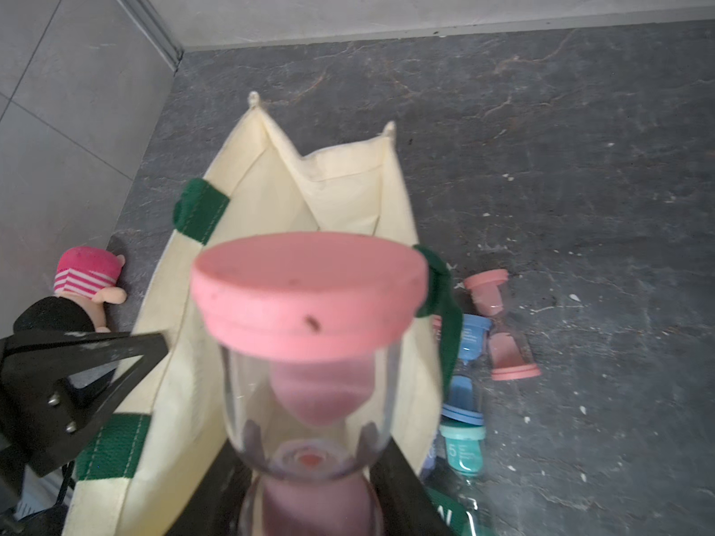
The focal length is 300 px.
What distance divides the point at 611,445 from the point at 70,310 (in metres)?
0.683

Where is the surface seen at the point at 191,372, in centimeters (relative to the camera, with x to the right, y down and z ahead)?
(-12.8, 7.4, 21.5)

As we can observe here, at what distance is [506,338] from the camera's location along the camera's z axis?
337mm

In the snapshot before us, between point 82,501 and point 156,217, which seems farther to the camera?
point 156,217

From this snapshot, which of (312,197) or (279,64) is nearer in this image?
(312,197)

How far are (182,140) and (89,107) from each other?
17.8 cm

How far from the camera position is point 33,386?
0.136 m

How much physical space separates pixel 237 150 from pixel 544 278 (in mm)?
349

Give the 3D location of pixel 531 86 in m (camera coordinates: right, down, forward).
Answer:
(0.228, -0.226, 0.435)

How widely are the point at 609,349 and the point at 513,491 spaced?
0.166 m

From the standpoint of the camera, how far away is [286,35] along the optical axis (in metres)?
0.550

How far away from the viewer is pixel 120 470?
0.182 meters

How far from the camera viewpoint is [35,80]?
42.6 centimetres

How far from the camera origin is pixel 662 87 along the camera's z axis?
0.406 m

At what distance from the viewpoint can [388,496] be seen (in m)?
0.072

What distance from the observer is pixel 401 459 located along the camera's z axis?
79mm

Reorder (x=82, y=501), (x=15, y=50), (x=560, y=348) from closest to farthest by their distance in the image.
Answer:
(x=82, y=501) → (x=560, y=348) → (x=15, y=50)
